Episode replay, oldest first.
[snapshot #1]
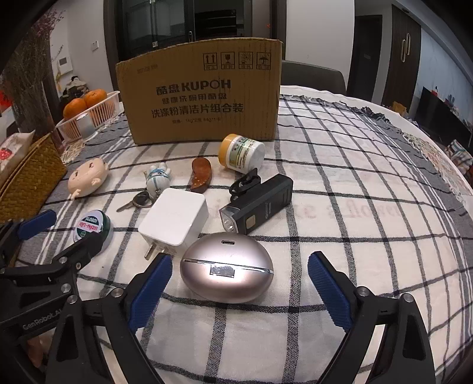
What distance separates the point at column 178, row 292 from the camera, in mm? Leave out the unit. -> 119
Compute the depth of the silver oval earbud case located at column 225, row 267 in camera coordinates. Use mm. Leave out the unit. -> 105
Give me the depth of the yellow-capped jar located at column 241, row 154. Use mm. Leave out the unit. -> 181
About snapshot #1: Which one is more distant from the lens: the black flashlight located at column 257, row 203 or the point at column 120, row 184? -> point at column 120, row 184
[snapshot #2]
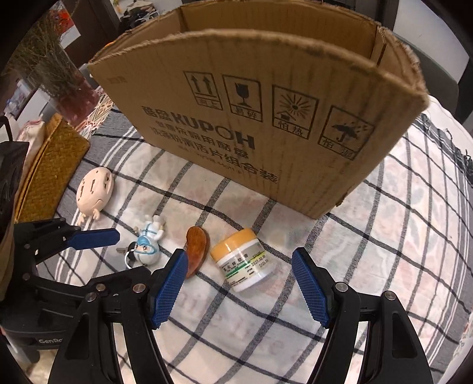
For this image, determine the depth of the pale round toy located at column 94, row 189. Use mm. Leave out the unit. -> 175
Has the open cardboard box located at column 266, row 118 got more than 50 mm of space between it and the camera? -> Yes.
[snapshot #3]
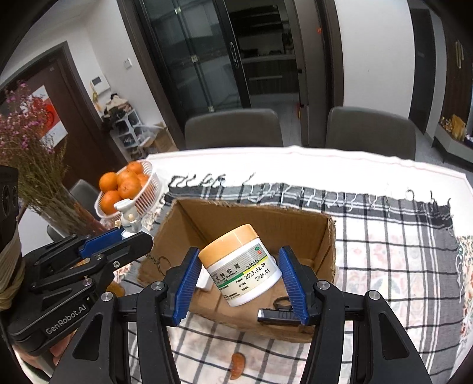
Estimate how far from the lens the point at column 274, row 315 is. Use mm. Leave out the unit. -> 239
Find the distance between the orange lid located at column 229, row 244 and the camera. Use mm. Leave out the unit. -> 97
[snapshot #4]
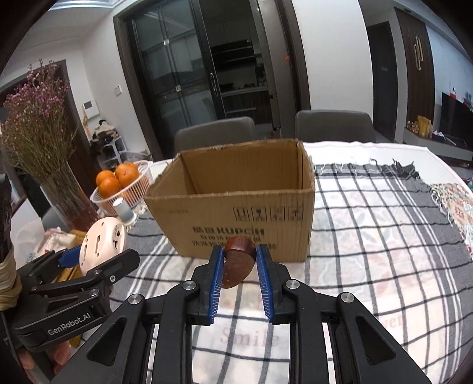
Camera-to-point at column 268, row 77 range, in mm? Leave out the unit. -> 1325
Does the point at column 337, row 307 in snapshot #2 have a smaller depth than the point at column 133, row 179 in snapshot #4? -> Yes.
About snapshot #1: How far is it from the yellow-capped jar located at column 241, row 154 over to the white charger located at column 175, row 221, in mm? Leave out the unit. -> 94
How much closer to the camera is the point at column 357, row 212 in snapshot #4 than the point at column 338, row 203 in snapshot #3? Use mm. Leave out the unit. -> 51
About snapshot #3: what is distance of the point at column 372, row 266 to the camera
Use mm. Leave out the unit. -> 268
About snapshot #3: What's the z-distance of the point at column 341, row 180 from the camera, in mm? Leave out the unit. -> 419
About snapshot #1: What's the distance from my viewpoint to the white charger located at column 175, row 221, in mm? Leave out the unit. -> 136
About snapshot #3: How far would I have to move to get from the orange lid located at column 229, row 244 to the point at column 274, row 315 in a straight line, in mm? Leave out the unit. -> 214
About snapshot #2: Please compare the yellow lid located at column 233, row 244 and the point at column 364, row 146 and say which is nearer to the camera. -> point at column 364, row 146
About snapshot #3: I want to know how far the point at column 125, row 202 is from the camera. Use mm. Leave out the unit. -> 125
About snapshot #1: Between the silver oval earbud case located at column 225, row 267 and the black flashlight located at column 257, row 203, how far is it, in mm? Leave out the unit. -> 58
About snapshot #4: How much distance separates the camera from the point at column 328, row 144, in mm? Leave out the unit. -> 603
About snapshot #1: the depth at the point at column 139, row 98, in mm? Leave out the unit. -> 201
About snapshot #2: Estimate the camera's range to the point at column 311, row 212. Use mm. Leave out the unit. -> 149
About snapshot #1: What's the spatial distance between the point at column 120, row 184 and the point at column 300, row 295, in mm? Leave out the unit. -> 240
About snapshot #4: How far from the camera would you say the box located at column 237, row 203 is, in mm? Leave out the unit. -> 210
